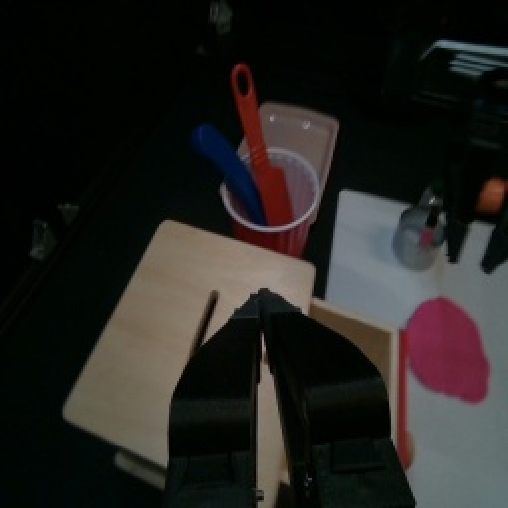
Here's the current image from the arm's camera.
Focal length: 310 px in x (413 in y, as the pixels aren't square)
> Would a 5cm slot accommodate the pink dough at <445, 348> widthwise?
no
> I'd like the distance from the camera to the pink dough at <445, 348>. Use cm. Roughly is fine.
37
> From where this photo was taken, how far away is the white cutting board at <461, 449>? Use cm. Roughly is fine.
31
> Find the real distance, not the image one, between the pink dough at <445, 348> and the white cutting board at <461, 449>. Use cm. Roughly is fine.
9
